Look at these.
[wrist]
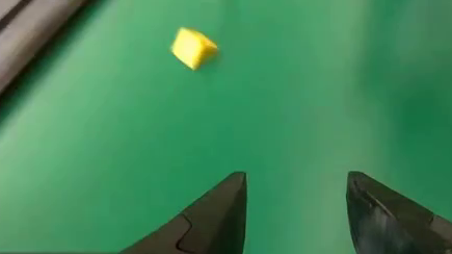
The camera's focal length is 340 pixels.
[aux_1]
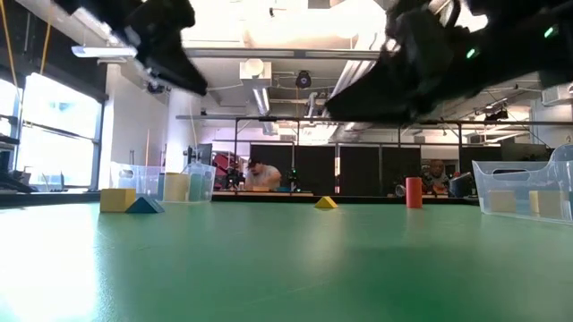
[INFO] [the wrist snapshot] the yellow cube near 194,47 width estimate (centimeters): 4.6
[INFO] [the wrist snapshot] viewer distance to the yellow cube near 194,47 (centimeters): 35.9
